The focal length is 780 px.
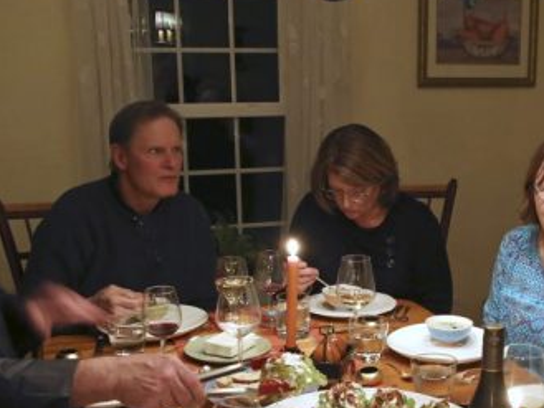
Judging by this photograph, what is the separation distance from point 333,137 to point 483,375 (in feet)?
5.68

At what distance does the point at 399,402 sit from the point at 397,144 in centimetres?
289

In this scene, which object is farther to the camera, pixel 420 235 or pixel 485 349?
pixel 420 235

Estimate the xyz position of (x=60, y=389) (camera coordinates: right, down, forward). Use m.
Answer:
(-0.39, 0.35, 1.50)

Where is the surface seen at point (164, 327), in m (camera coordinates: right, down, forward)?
(-0.25, 0.30, 1.90)

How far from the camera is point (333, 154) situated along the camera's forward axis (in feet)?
9.20

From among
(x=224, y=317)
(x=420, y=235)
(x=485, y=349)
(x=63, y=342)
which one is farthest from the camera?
(x=420, y=235)

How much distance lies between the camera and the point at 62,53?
3.77m

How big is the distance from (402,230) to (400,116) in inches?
57.7

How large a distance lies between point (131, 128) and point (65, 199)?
13.4 inches

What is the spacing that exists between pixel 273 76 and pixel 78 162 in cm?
106

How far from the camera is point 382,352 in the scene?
195 centimetres

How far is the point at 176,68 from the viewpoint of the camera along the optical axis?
4003 mm

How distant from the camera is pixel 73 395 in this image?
59.3 inches

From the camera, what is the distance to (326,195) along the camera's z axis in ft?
9.39

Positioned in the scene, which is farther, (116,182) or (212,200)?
(212,200)

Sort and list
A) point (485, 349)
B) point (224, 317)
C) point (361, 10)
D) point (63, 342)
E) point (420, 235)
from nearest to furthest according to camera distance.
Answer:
point (485, 349) → point (224, 317) → point (63, 342) → point (420, 235) → point (361, 10)

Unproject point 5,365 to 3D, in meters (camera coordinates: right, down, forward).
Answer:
(-0.50, 0.31, 1.55)

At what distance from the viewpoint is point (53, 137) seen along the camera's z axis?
3799 millimetres

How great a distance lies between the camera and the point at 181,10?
3.97 metres

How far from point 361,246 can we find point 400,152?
1478 mm

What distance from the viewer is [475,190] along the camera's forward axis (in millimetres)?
4333

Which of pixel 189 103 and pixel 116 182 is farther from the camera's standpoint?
pixel 189 103
